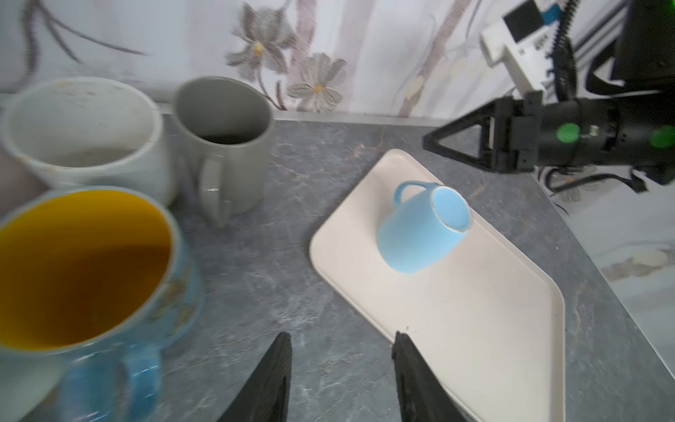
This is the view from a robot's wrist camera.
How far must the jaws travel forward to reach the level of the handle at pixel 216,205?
The handle at pixel 216,205: 11.5cm.
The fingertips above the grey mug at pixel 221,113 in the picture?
No.
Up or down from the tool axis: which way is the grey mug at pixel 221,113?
In gripper coordinates, the vertical direction toward the grey mug at pixel 221,113 is up.
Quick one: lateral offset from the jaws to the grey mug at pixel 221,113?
For the grey mug at pixel 221,113: 12.0cm to the left.
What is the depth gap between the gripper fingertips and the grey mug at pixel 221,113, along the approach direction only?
Around 18.7cm forward.
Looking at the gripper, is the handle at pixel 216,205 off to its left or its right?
For the handle at pixel 216,205, it's left.
